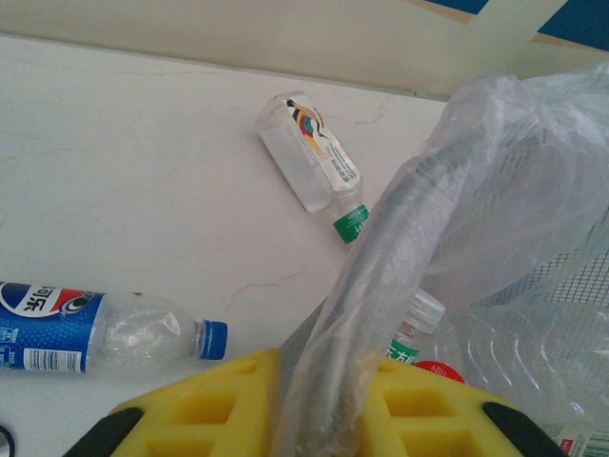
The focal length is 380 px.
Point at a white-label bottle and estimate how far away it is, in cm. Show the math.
Pixel: (313, 162)
Edges: (289, 185), (343, 148)
Size in pixels = sqrt((343 - 289)**2 + (185 - 148)**2) = 65 px
Actual size ~ 7.2 cm
Distance from the camera = focal length * actual size / size in pixels = 380 * 7.2 / 65 = 42.1 cm
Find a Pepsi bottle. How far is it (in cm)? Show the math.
Pixel: (95, 329)
Edges: (108, 369), (115, 293)
Size in pixels = sqrt((115 - 108)**2 + (369 - 293)**2) = 76 px
Actual size ~ 5.4 cm
Distance from the camera = focal length * actual size / size in pixels = 380 * 5.4 / 76 = 27.0 cm
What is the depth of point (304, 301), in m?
0.379
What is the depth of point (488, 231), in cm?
18.0
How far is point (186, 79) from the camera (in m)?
0.448
